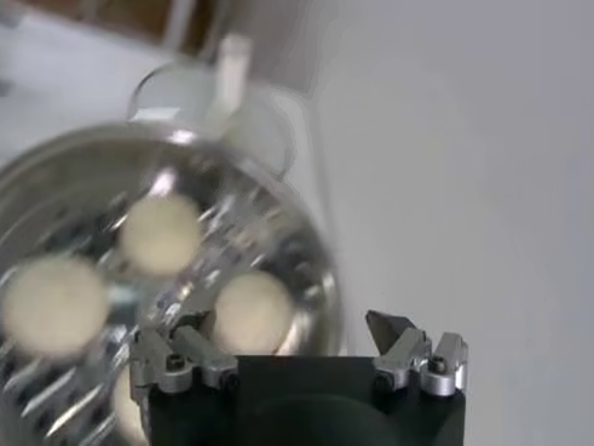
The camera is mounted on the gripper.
Looking at this photo, what's the depth of the point at <488, 182>? I need it in mm.
485 millimetres.
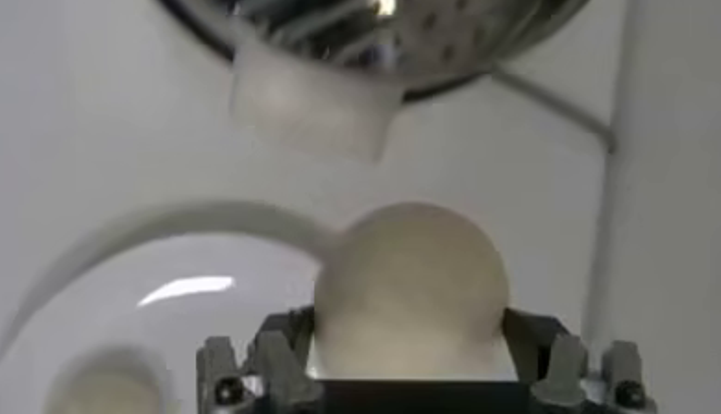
Looking at this photo, what's the depth of the point at <167, 292>? I need it in mm.
463 millimetres.
